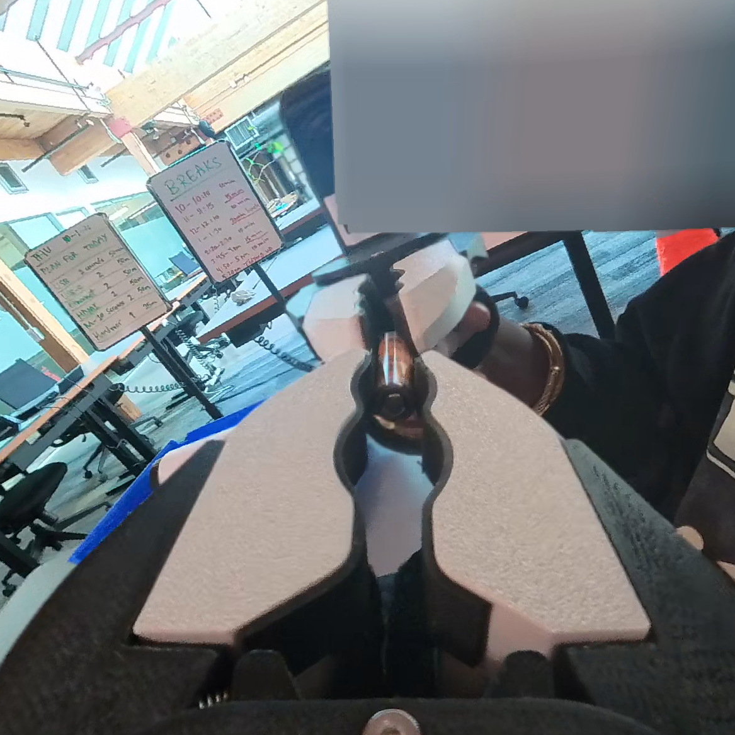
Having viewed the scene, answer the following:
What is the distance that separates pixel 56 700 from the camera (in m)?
0.057

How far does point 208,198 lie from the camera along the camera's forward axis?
1.482 m

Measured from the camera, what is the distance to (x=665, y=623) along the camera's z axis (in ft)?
0.197

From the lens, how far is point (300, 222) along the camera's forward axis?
2.744m

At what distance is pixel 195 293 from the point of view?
4728mm

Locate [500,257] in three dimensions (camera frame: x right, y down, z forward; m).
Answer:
(0.170, -0.136, 0.640)

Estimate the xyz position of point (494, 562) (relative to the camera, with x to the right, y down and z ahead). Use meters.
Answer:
(0.018, 0.028, 0.069)

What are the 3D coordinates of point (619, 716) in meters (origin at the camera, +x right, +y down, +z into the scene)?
(0.026, 0.036, 0.048)

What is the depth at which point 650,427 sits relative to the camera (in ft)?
1.111

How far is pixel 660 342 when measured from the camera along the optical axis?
343mm

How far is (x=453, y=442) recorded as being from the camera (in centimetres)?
9.3

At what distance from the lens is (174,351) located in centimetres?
450.4
